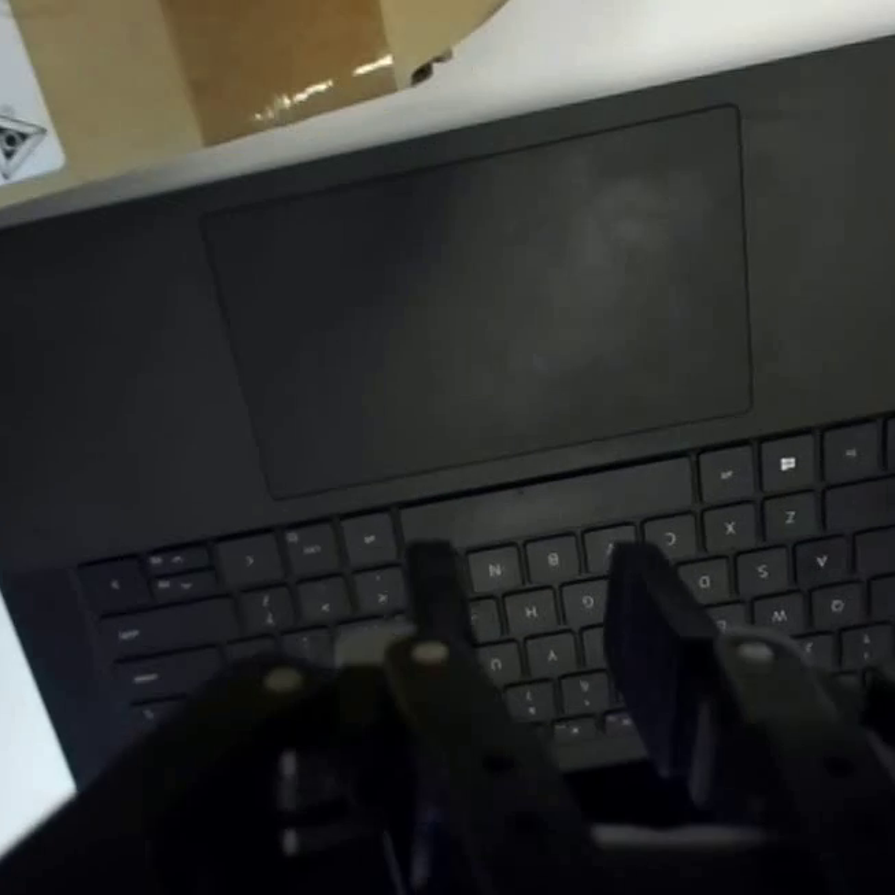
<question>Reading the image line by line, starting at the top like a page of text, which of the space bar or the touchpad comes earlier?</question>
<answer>the touchpad</answer>
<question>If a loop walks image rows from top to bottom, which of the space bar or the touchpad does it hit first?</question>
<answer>the touchpad</answer>
